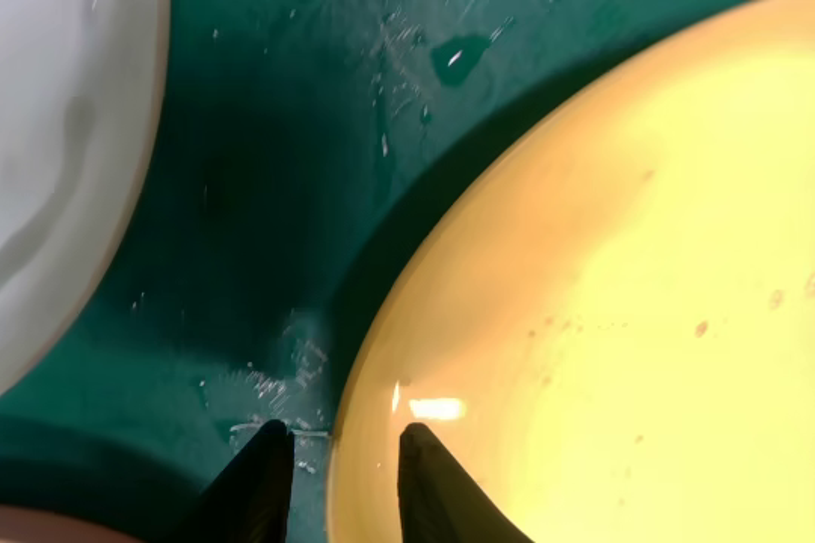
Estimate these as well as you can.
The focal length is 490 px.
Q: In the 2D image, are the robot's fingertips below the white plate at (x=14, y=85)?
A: yes
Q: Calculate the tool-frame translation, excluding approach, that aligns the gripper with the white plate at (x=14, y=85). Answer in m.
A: left 0.057; up 0.064
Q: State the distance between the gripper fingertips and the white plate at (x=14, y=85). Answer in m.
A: 0.088
